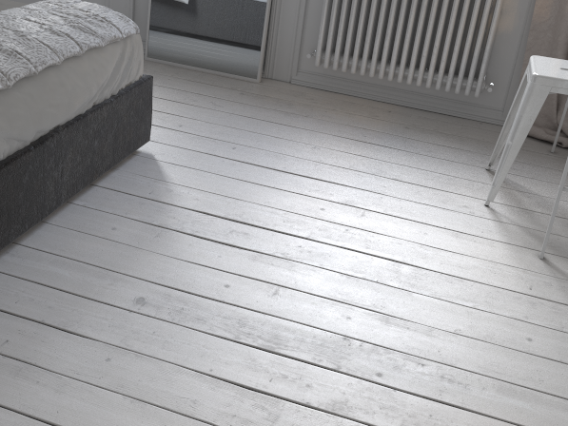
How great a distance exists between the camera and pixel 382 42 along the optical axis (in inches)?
171

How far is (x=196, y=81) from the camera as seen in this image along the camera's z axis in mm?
4389

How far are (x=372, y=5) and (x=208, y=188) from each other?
1477 mm

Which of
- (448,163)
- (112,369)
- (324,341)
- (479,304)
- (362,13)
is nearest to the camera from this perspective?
(112,369)

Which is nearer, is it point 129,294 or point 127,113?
point 129,294

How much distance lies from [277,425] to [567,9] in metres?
2.65

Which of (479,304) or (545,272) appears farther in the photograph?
(545,272)

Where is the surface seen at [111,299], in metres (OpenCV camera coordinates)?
(-0.51, 0.26, 2.47)

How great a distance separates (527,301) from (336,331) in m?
0.69

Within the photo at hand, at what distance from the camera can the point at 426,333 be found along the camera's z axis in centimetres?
251

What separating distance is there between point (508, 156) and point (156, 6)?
2.15 metres

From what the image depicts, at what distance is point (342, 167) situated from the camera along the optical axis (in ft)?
11.7

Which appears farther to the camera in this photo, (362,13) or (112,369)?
(362,13)

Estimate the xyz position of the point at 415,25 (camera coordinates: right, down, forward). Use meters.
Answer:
(0.64, -0.92, 4.25)

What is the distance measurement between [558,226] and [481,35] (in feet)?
3.85

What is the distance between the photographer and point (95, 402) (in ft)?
6.70

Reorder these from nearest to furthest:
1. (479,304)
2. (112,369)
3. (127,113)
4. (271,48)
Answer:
1. (112,369)
2. (479,304)
3. (127,113)
4. (271,48)

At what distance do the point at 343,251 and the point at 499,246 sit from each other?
59 centimetres

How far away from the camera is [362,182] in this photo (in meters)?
3.46

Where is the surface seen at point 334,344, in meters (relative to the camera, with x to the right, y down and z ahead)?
(0.14, 0.37, 2.40)

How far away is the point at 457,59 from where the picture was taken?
13.7ft

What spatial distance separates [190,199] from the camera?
3.13 meters

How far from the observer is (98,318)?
2.37m
